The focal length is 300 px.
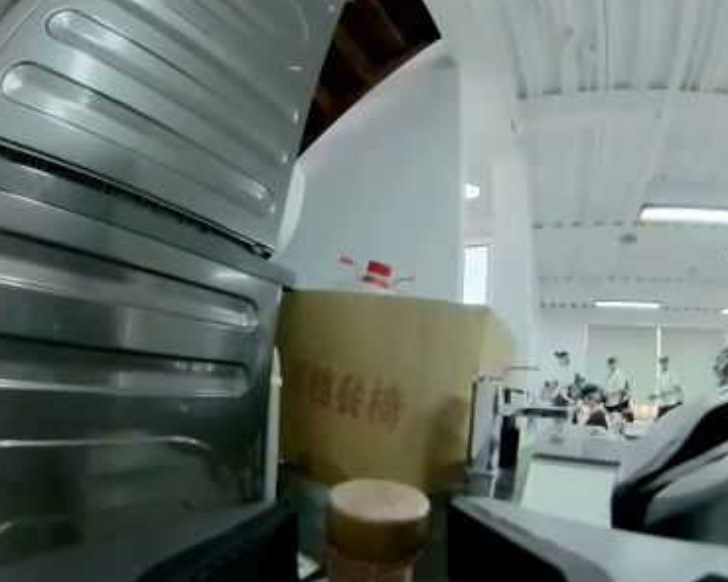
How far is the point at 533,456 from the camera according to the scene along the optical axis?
50.4 centimetres

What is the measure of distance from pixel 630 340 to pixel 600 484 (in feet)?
18.33

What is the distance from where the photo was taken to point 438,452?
0.46 meters

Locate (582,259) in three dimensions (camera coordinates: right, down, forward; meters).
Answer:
(3.081, -0.572, 3.681)

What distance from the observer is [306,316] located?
28.21 inches

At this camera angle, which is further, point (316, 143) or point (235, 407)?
point (316, 143)

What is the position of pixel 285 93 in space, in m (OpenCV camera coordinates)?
(-0.138, -0.349, 0.490)

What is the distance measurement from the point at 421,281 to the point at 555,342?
15.612 ft

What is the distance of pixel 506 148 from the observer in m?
1.97

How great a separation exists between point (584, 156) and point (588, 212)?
0.93 metres

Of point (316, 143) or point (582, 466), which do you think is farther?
point (316, 143)

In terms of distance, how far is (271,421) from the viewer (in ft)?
1.38

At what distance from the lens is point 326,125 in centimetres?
162.0

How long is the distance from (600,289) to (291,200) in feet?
17.38

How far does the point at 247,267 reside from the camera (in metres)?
0.42

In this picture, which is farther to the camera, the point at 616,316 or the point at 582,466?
the point at 616,316

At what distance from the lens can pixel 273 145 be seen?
46.6 cm

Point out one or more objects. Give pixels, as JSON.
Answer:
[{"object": "ribbed metal appliance", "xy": [91, 306]}]
